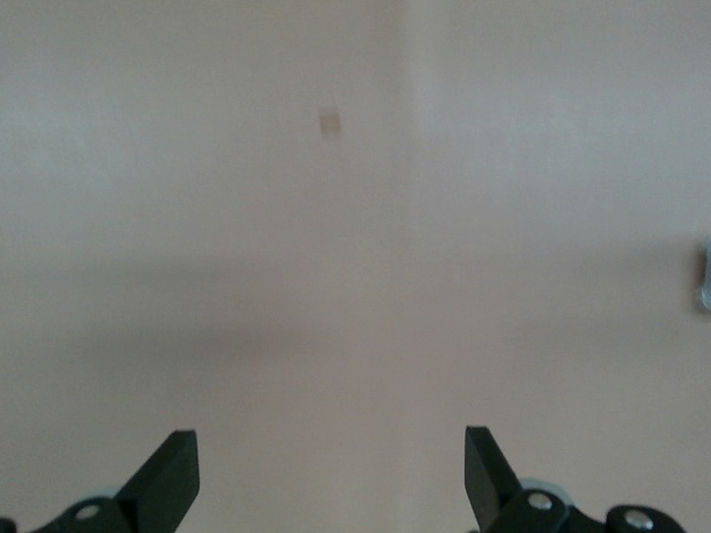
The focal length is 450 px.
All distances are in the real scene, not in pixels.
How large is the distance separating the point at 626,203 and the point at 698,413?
309 mm

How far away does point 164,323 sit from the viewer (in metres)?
0.571

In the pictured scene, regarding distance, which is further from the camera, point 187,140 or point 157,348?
point 157,348

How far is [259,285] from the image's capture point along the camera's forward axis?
0.564m

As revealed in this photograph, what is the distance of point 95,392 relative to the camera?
585mm

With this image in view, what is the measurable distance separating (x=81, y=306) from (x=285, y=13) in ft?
1.414

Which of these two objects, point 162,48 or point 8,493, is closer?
point 162,48

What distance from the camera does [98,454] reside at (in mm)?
600

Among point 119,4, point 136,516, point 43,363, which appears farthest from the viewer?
point 43,363

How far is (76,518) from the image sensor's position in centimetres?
10.2

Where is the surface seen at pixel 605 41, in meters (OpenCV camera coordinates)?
(0.292, -0.263, 0.519)

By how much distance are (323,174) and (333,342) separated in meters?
0.210

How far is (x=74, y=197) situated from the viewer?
1.782 ft

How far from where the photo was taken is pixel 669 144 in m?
0.540

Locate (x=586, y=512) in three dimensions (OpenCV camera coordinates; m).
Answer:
(0.322, 0.344, 0.621)

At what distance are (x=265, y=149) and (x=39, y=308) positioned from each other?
34.7cm

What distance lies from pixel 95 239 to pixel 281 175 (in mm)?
242

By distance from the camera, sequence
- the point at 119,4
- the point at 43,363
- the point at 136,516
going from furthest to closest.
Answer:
the point at 43,363, the point at 119,4, the point at 136,516

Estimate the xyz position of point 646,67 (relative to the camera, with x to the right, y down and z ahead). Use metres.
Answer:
(0.343, -0.236, 0.524)

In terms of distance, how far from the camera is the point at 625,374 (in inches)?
23.17

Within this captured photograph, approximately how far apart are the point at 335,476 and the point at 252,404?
15.0 centimetres

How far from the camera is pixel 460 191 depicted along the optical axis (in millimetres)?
547

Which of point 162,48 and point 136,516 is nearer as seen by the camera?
point 136,516
